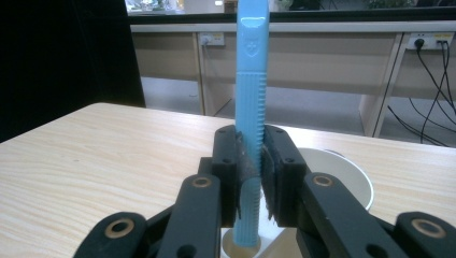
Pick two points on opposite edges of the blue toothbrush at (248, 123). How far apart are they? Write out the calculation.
True size ≈ 1.1 cm
Endpoints: (235, 123), (262, 123)
Size in pixels = 262 - 235 = 27 px
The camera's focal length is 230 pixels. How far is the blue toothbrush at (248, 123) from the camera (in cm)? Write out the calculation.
Depth = focal length * true size / size in pixels = 230 * 1.1 / 27 = 9.4 cm
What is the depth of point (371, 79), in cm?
130.1
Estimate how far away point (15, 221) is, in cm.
25.7
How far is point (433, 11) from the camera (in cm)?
84.7
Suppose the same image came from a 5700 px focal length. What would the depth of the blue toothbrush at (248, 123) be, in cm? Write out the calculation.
Depth = focal length * true size / size in pixels = 5700 * 1.1 / 27 = 232.2 cm
